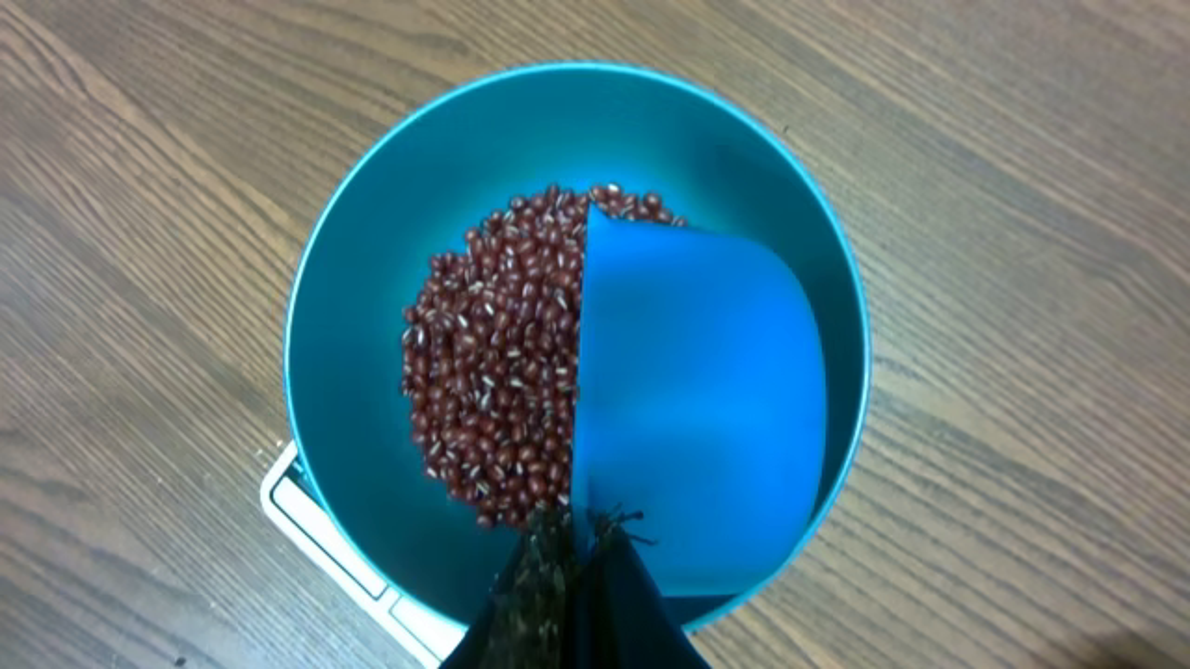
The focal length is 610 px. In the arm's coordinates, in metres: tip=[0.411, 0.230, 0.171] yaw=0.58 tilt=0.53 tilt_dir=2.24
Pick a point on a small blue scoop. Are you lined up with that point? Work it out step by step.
Small blue scoop: at (698, 409)
Spot straight below the gripper: (612, 447)
Offset right in the image ≈ 0.018 m
Offset up in the image ≈ 0.022 m
Image right, in the arm's axes = (cos(yaw), sin(yaw)) = (cos(0.58), sin(0.58)) = (0.836, 0.548)
Image up, in the arm's axes = (-sin(yaw), cos(yaw)) = (-0.548, 0.836)
Move = offset right × image right + offset up × image up = 0.018 × (0.836, 0.548) + 0.022 × (-0.548, 0.836) = (0.003, 0.028) m
New position = tip + move = (0.411, 0.230) + (0.003, 0.028) = (0.414, 0.258) m
Distance to move = √(0.003² + 0.028²) = 0.028 m
Lined up (within 0.02 m)? 0.028 ≥ 0.02, so no
